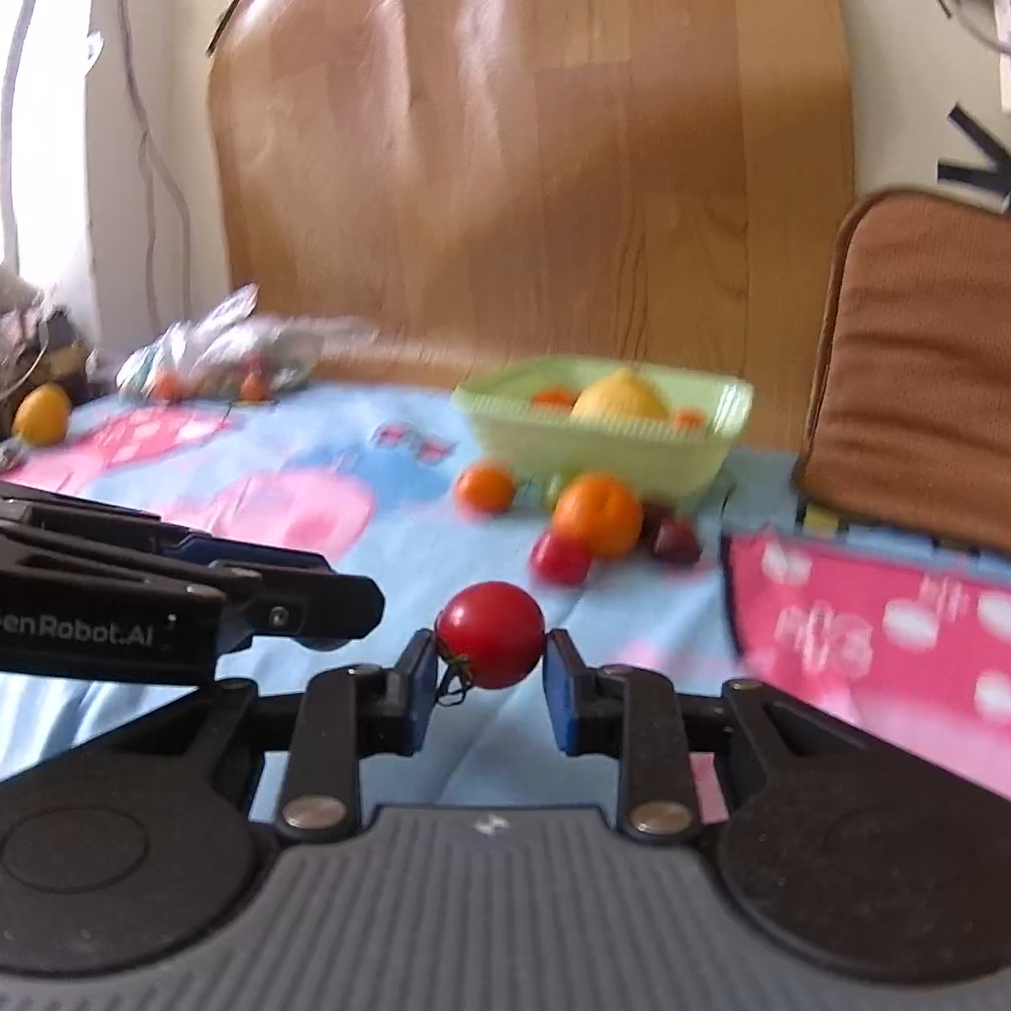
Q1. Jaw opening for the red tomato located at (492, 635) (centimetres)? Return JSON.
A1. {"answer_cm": 2.5}

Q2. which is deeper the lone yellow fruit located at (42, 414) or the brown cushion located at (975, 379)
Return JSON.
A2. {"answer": "lone yellow fruit"}

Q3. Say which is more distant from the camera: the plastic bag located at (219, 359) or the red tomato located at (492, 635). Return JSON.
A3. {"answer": "plastic bag"}

